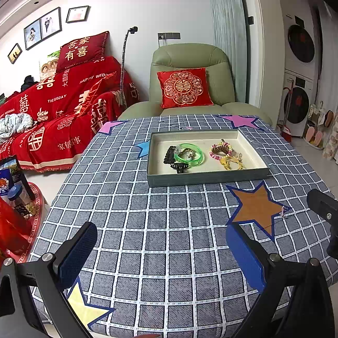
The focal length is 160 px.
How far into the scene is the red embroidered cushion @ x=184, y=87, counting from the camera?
About 114.5 cm
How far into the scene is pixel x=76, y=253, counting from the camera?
About 7.1 cm
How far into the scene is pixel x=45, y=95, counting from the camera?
About 137.3 cm
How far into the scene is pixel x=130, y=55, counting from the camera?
About 148.6 cm
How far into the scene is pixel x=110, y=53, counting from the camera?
About 140.8 cm
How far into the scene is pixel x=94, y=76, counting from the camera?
About 136.7 cm
